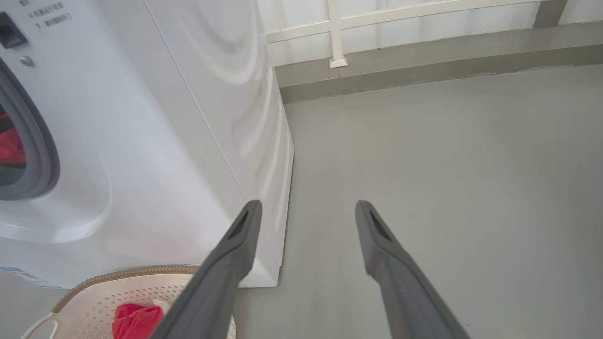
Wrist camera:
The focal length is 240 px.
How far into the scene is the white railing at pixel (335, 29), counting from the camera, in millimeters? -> 885 millimeters from the camera.
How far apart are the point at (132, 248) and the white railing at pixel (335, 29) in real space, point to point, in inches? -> My estimate is 36.6 inches.
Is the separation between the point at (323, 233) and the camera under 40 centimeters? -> no
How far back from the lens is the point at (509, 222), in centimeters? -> It's about 45.6 centimeters away.
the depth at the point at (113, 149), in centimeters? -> It's about 21.3 centimeters away.
